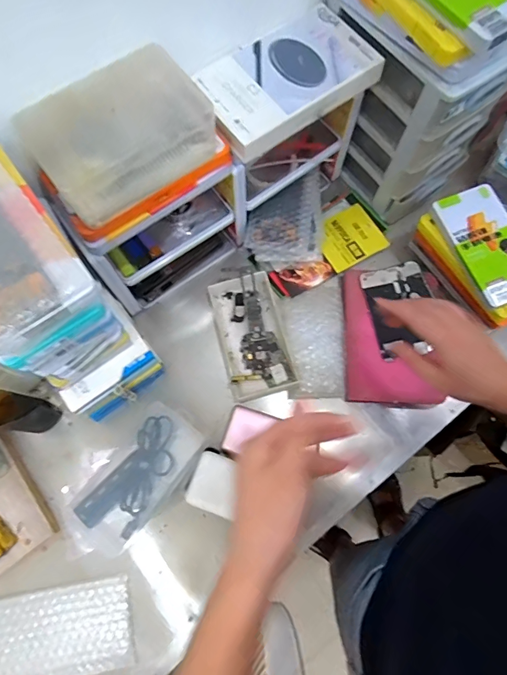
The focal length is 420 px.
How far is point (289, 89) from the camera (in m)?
0.488
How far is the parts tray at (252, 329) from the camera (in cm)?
62.0
